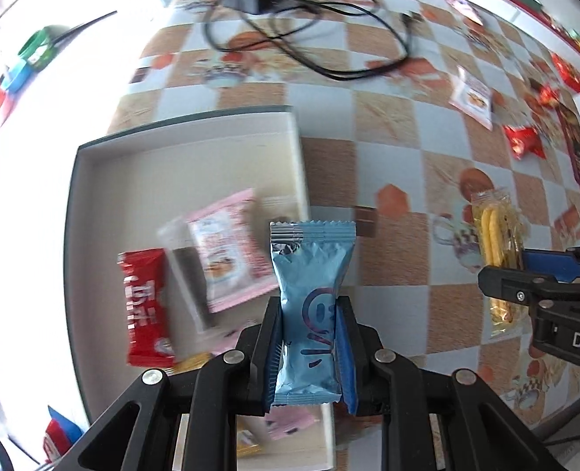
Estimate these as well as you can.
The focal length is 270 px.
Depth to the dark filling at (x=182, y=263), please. 19.3 cm
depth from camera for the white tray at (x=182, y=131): 20.9 cm
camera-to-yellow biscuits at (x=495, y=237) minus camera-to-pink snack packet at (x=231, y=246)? -5.2 cm
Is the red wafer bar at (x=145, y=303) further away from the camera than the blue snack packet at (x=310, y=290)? Yes
